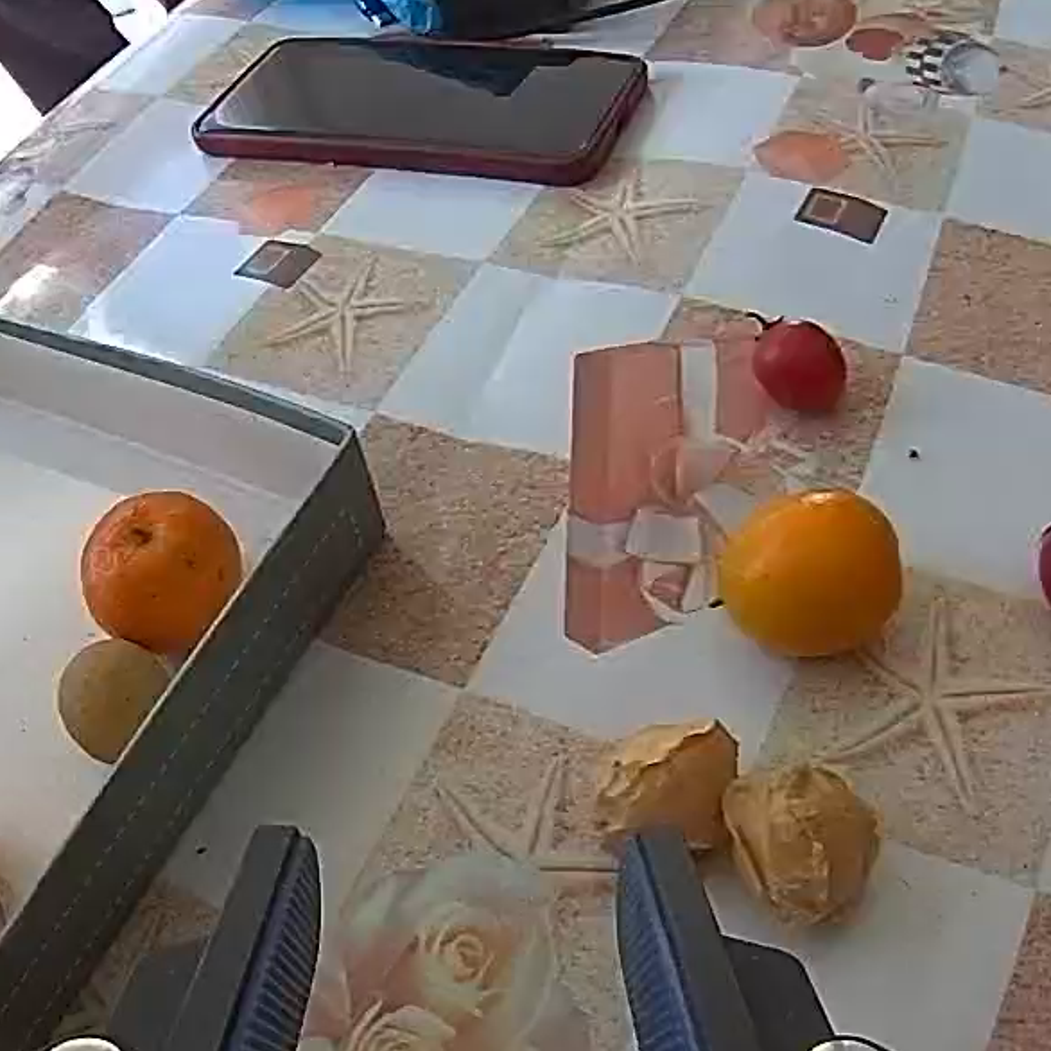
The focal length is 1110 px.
Which way, leftward or rightward in the camera's view, must the smooth orange fruit near <816, 565> be slid to knock into the phone?
Answer:
leftward
Moving straight from the camera at a steady speed, which of the phone or the smooth orange fruit near <816, 565> would be reached sooner?
Answer:
the smooth orange fruit
In this photo, which way should my eyes move to go from the phone to the smooth orange fruit near <816, 565>, right or left?
Answer:
right
A robot ignoring depth compares the image sizes of the smooth orange fruit near <816, 565> and the phone. Would it overestimate or underestimate the true size of the smooth orange fruit near <816, 565> relative to the phone?
Answer:
overestimate
Which has less clearance from the photo's bottom edge, the smooth orange fruit near <816, 565> or the phone?
Answer:
the smooth orange fruit
